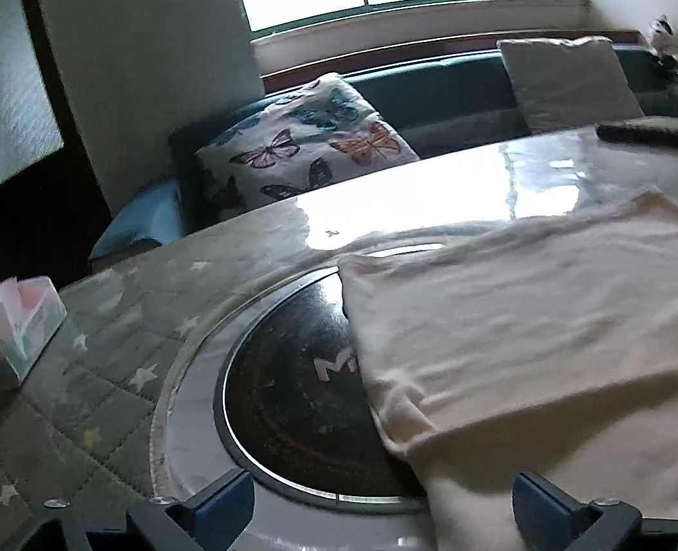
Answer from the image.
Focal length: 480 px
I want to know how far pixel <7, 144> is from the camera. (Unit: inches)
About 78.8 inches
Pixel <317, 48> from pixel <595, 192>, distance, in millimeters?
About 2262 millimeters
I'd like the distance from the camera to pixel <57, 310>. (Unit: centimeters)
About 44.8 centimeters
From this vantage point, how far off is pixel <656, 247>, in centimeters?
About 28.8 centimeters
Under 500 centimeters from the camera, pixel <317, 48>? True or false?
True
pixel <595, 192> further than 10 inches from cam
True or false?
True
